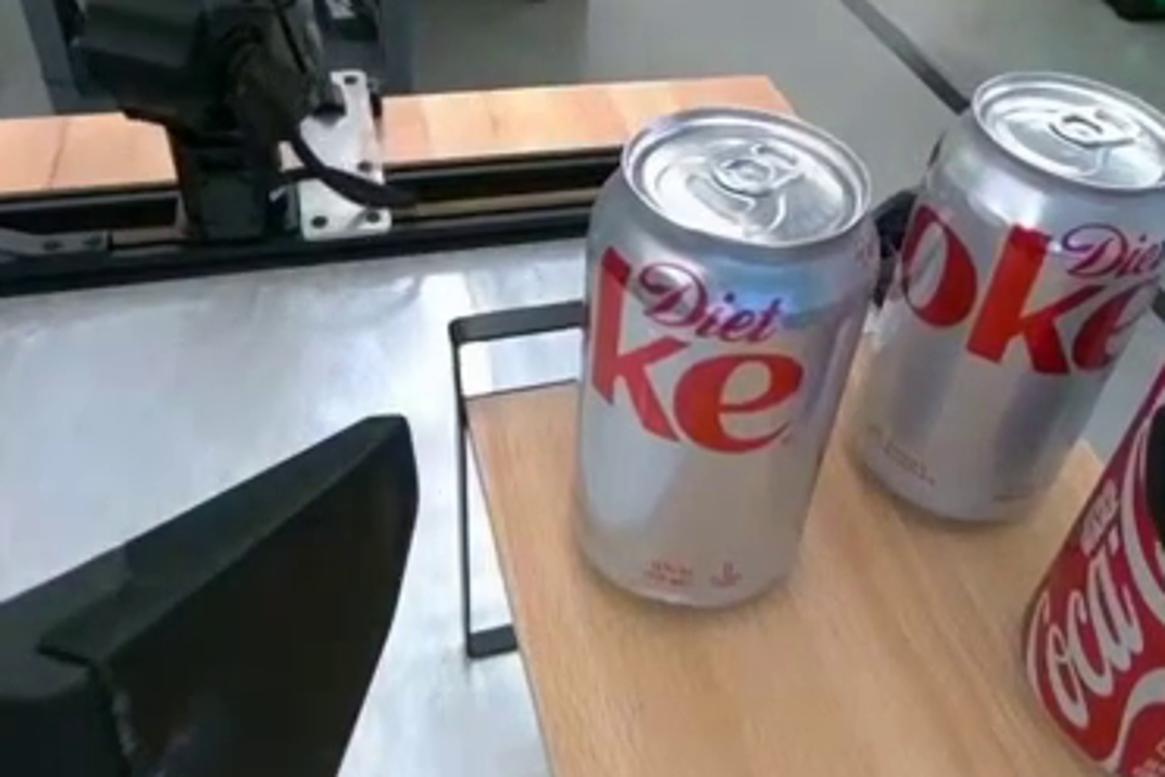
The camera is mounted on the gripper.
**Question:** What is the longest measurement of the silver Diet Coke can seen at (724,352)? Reply in plain English.
**Answer:** 0.129m end to end.

**Question:** camera to the shelf seen at (909,712) distance pls
Reply in plain English.
**Answer:** About 0.261m from the camera.

**Question:** Depth estimate for the red Coca-Cola can seen at (1125,628), please. Reply in plain English.
**Answer:** Roughly 0.224m from the viewpoint.

**Question:** What's the distance to the white table seen at (101,418) from the camera position? Reply in plain English.
**Answer:** About 0.493m.

**Question:** What is the depth value of the silver Diet Coke can seen at (724,352)? Reply in plain English.
**Answer:** It's about 0.209m away.

**Question:** Do you know how wide the silver Diet Coke can seen at (724,352) is? Reply in plain English.
**Answer:** 0.058m, roughly.

